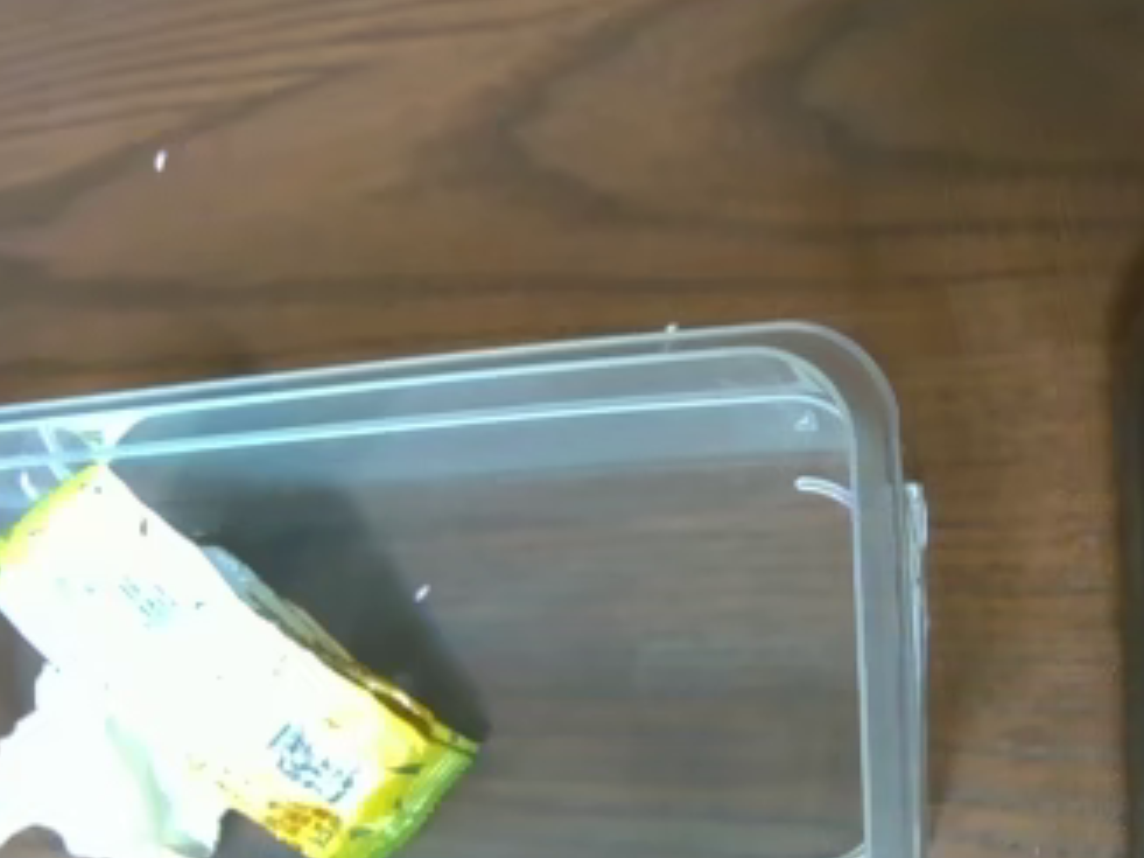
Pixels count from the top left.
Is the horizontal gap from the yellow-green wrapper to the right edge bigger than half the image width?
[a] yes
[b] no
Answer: a
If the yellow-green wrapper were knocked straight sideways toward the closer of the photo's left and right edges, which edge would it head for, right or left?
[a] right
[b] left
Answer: b
